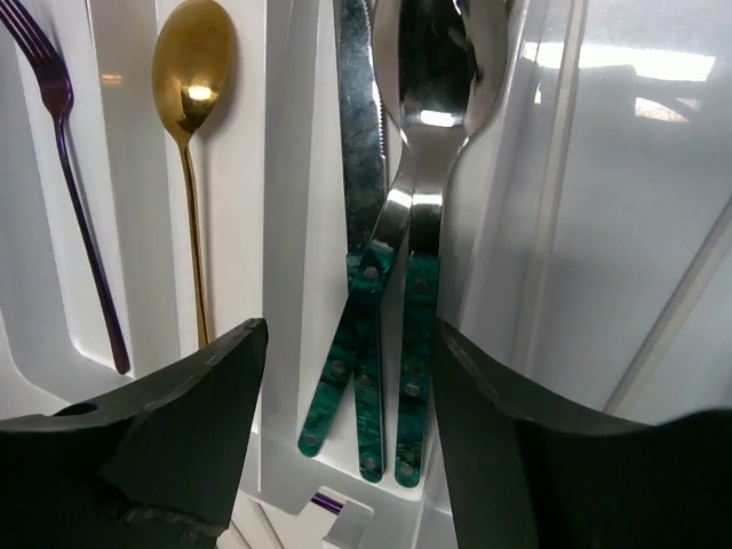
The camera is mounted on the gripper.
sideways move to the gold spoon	0.062 meters to the left
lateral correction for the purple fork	0.153 meters to the left
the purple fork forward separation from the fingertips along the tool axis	0.140 meters
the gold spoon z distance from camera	0.175 meters
